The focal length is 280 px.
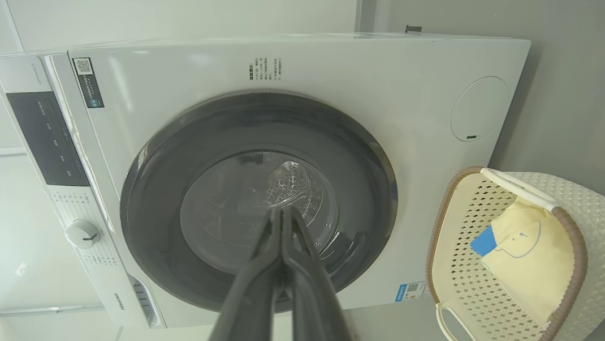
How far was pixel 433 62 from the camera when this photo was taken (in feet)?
1.389

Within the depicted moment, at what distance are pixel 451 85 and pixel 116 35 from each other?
94.2 centimetres

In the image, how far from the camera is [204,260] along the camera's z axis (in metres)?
0.531

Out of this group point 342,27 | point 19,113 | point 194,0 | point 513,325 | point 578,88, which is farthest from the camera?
point 342,27

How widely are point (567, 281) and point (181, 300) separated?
0.606 metres

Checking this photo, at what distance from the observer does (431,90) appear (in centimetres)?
44.4

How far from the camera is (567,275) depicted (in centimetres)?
34.8

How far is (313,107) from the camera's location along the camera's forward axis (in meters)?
0.379

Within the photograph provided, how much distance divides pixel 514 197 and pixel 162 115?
568 millimetres

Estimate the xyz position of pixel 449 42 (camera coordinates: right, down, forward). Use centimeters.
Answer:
(20.9, -18.2, 41.4)

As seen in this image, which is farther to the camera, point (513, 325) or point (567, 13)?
point (513, 325)

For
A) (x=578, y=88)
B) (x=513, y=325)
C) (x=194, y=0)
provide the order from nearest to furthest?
(x=578, y=88) < (x=513, y=325) < (x=194, y=0)

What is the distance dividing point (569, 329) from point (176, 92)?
0.576 meters

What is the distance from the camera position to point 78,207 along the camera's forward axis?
430 mm

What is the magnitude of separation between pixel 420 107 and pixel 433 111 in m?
0.026

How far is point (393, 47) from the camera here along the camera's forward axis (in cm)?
40.3

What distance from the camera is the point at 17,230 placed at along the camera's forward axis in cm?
93.2

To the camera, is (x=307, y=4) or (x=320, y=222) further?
(x=307, y=4)

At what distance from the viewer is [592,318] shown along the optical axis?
334 millimetres

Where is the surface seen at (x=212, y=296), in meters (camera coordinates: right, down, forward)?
(-0.180, 0.252, 0.542)

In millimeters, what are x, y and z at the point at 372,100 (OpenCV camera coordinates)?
(104, -104, 434)

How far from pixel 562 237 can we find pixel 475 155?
0.611 ft

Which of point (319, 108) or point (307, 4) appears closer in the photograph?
point (319, 108)
